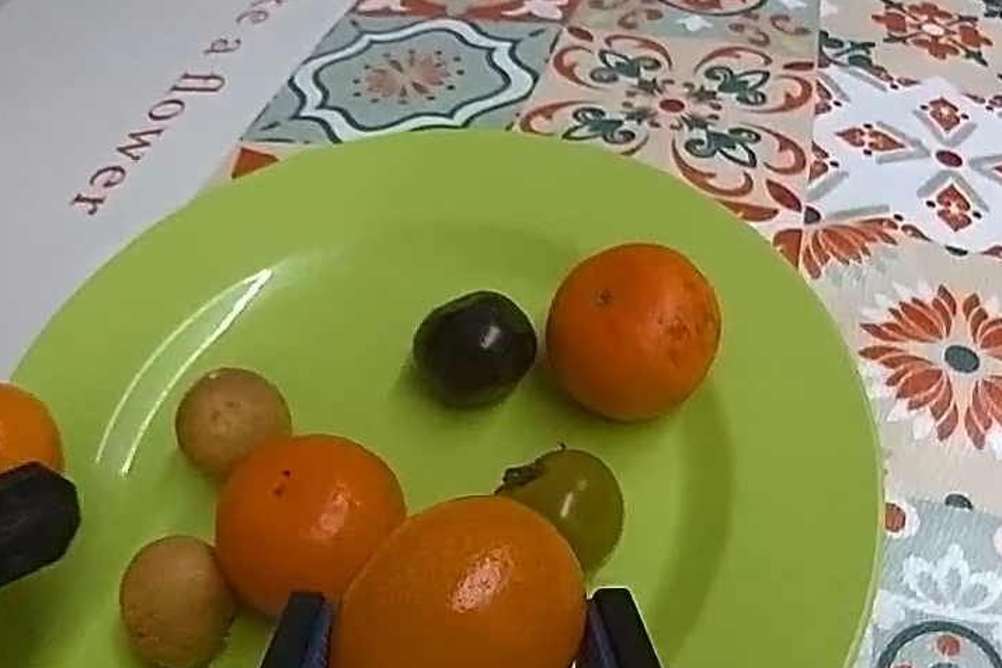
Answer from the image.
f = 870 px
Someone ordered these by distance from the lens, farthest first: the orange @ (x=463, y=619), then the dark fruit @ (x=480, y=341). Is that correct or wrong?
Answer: wrong
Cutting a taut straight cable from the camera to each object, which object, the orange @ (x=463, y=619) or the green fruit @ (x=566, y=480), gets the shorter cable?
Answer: the orange
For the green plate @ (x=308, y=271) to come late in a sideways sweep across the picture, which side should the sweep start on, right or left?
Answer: right
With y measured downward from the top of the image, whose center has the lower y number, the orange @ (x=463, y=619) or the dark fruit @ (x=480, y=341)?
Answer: the dark fruit
